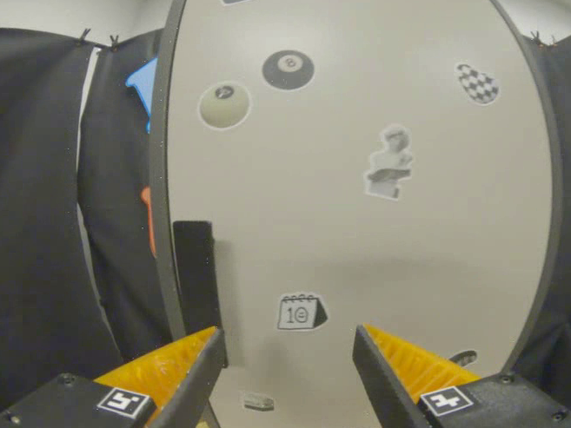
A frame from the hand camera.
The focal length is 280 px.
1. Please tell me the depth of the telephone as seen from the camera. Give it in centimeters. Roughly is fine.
telephone not visible
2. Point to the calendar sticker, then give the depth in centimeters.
301,311, 23 centimetres
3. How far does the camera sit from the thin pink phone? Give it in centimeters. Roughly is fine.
thin pink phone not found
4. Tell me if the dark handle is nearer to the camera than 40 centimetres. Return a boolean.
true
